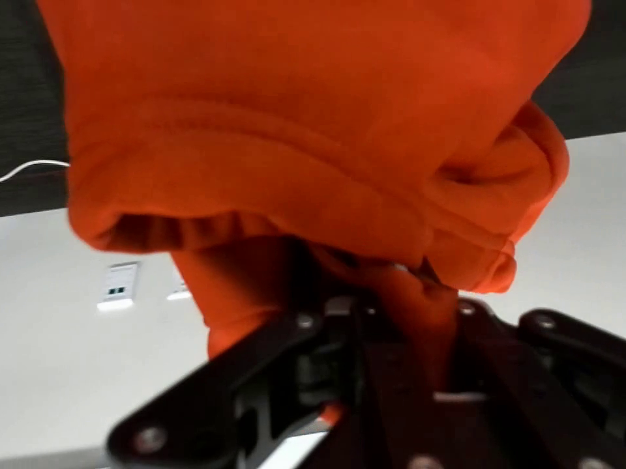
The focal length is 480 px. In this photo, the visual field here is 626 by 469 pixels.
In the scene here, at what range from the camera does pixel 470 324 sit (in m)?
0.121

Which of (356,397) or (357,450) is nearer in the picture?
(357,450)

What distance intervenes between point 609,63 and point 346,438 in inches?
64.10

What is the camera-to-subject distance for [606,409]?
110mm

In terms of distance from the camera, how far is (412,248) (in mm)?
147

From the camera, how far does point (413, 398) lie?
0.086 m

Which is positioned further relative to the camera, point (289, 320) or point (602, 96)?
point (602, 96)

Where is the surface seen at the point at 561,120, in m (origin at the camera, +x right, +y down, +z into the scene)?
(0.757, -0.349, 1.479)

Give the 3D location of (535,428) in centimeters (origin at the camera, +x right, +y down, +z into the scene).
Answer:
(3.6, 3.1, 7.8)

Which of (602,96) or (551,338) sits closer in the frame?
(551,338)

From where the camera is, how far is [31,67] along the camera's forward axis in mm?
1191

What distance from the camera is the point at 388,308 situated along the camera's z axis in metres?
0.129

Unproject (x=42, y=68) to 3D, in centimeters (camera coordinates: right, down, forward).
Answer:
(-68.3, -42.1, 119.5)

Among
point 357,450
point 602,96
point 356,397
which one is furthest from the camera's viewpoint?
point 602,96

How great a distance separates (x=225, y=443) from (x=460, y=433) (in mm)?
42

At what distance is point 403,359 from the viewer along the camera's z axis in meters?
0.098

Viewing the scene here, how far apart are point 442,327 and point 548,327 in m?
0.025

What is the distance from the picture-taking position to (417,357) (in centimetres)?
9.9

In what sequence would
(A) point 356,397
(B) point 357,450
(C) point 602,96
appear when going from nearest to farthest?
(B) point 357,450, (A) point 356,397, (C) point 602,96

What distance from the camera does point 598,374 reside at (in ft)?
0.354

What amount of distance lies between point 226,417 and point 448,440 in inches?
1.56

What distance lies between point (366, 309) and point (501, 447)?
51mm

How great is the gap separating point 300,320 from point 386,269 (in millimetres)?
34
